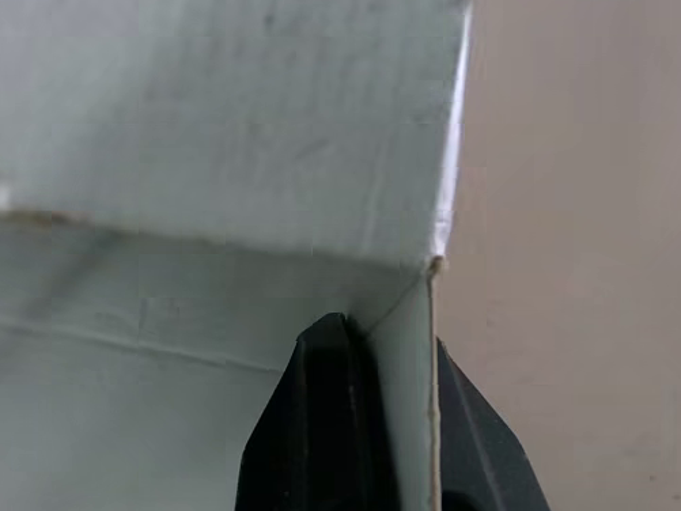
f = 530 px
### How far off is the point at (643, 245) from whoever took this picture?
4.9 inches.

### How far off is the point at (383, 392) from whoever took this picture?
2.9 inches.

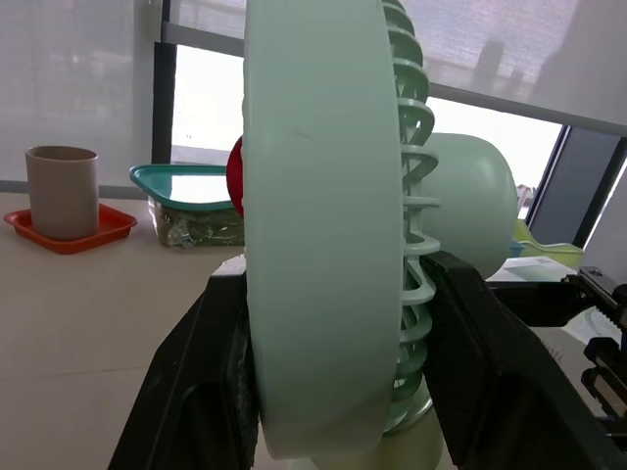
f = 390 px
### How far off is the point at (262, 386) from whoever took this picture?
2.5 inches.

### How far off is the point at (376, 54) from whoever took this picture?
2.4 inches.

